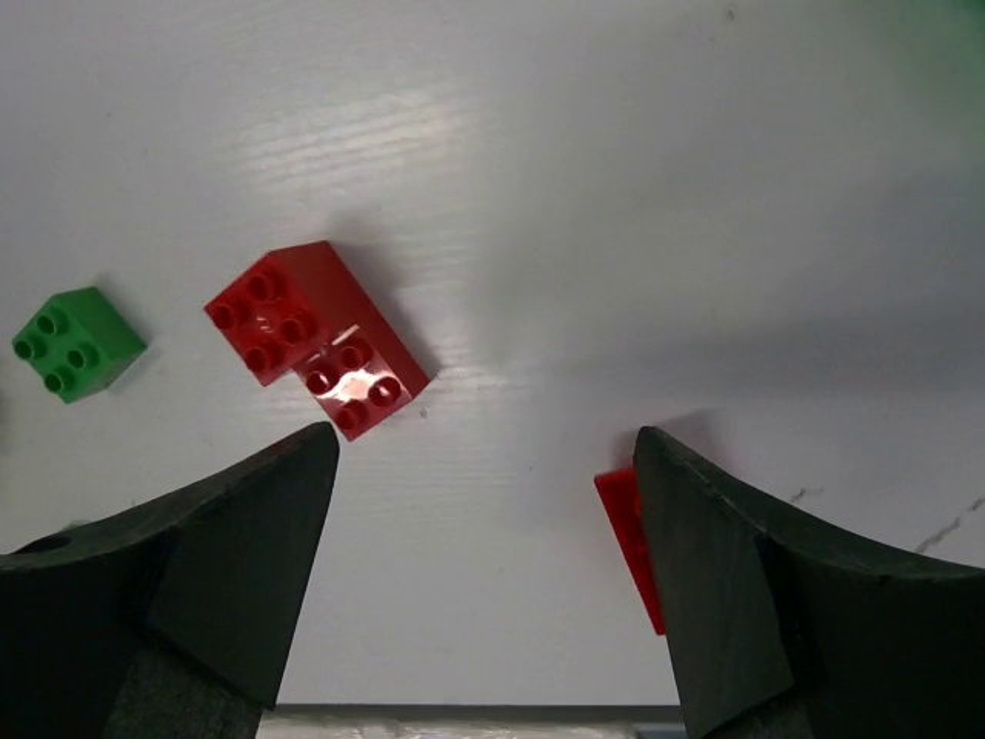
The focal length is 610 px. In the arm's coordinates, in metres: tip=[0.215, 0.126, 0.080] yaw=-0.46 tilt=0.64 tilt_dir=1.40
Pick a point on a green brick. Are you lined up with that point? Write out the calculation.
Green brick: at (77, 342)
Where the gripper would land if lowered straight down: (532, 371)
Error right in the image ≈ -0.168 m
Error up in the image ≈ 0.008 m
Image right, in the arm's axes = (cos(yaw), sin(yaw)) = (cos(-0.46), sin(-0.46)) = (0.896, -0.444)
Image up, in the arm's axes = (-sin(yaw), cos(yaw)) = (0.444, 0.896)
Move = error right × image right + error up × image up = -0.168 × (0.896, -0.444) + 0.008 × (0.444, 0.896) = (-0.147, 0.082) m
Target = tip + move = (0.215, 0.126) + (-0.147, 0.082) = (0.068, 0.208) m
Length of the move = √((-0.147)² + 0.082²) = 0.168 m
Lined up (within 0.02 m)? 0.168 ≥ 0.02, so no
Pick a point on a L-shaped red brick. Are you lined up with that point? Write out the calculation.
L-shaped red brick: at (314, 339)
Where the gripper would land if lowered straight down: (532, 371)
Error right in the image ≈ -0.061 m
Error up in the image ≈ 0.017 m
Image right, in the arm's axes = (cos(yaw), sin(yaw)) = (cos(-0.46), sin(-0.46)) = (0.896, -0.444)
Image up, in the arm's axes = (-sin(yaw), cos(yaw)) = (0.444, 0.896)
Move = error right × image right + error up × image up = -0.061 × (0.896, -0.444) + 0.017 × (0.444, 0.896) = (-0.047, 0.042) m
Target = tip + move = (0.215, 0.126) + (-0.047, 0.042) = (0.168, 0.168) m
Length of the move = √((-0.047)² + 0.042²) = 0.063 m
Lined up (within 0.02 m)? 0.063 ≥ 0.02, so no
